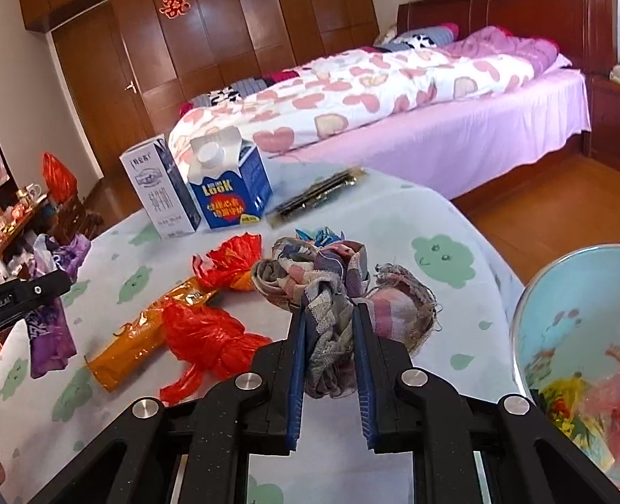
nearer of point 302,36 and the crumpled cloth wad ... crumpled cloth wad
